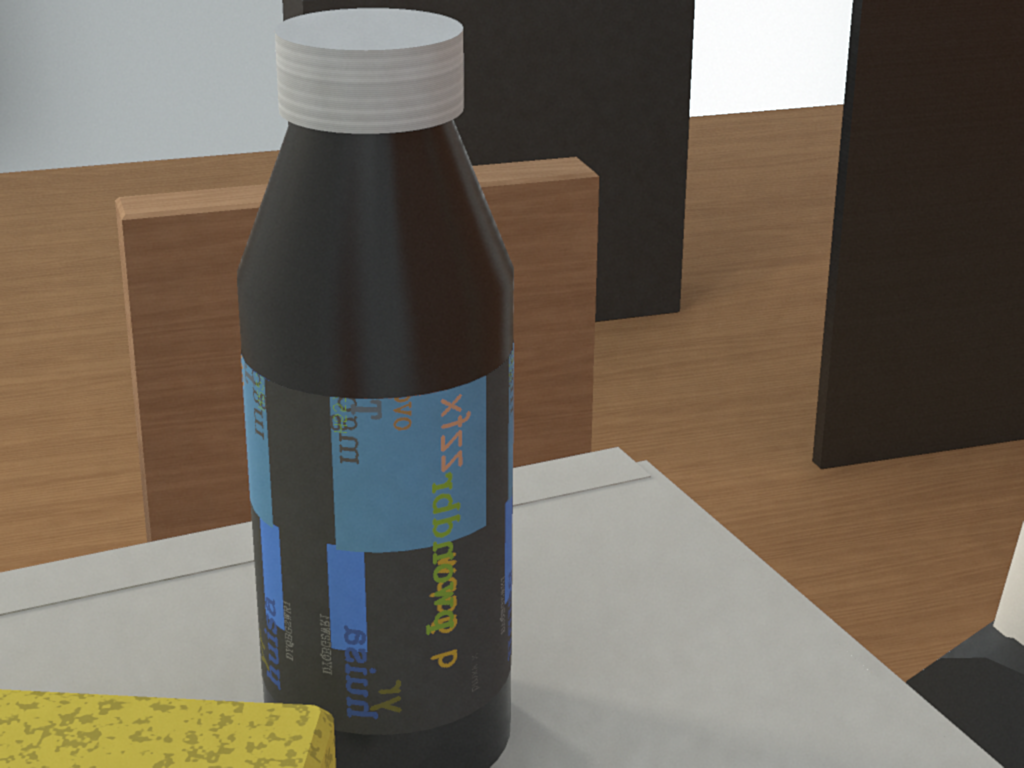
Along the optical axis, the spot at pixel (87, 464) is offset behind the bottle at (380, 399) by 9 ft.
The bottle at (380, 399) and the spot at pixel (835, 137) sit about 16 ft from each other.
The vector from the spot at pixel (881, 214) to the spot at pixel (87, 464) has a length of 5 ft.
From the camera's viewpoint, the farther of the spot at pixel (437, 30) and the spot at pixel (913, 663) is the spot at pixel (913, 663).
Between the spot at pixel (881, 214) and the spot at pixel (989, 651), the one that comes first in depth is the spot at pixel (989, 651).
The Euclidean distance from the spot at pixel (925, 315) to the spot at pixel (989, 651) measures 8 ft.
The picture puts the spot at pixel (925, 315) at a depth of 10 ft.
